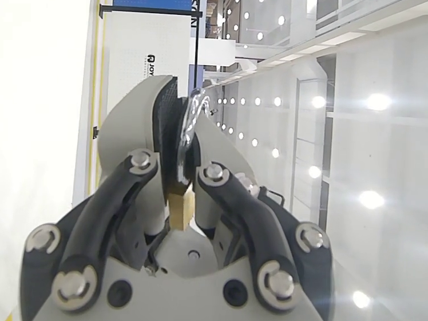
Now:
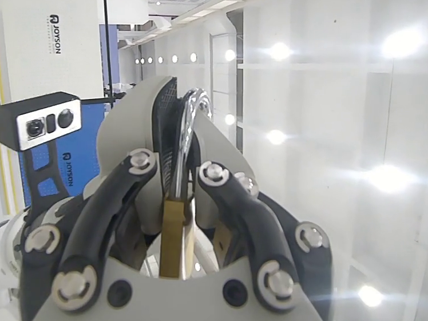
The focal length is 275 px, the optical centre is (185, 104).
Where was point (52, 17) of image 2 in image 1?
[150, 57]
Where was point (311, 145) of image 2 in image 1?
[415, 215]
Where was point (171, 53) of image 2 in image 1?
[254, 95]
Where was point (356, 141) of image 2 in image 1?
out of view
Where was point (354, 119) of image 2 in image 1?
out of view
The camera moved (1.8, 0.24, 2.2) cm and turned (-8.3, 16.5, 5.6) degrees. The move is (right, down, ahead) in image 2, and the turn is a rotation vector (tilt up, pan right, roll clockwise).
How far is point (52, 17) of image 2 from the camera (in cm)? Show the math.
Same point in image 1: (150, 57)
Lens distortion: small
With the camera's turn undone = (150, 57) rotated by (8.3, -16.5, -5.6) degrees = (54, 17)
Parallax in x = 54 - 52 = 2 px, too small to triangulate
Estimated depth: about 287.4 cm
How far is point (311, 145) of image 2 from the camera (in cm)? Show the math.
Same point in image 1: (415, 215)
Lens distortion: too large to triangulate
Estimated depth: about 707.3 cm
